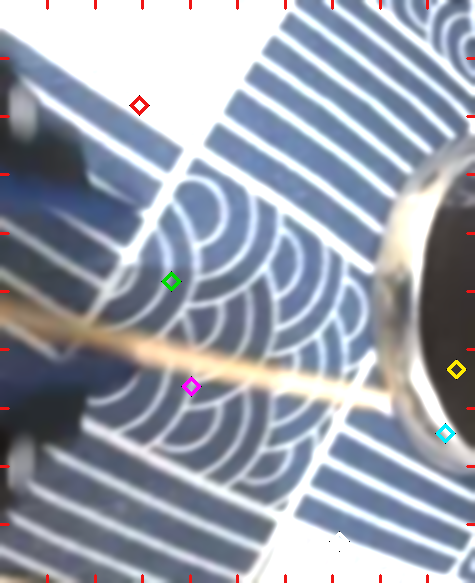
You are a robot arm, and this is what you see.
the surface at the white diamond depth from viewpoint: 5.9 inches
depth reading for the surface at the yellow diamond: 5.2 inches
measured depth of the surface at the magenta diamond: 5.3 inches
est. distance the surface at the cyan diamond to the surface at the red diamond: 5.0 inches
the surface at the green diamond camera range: 5.2 inches
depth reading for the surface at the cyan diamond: 5.8 inches
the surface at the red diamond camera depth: 5.1 inches
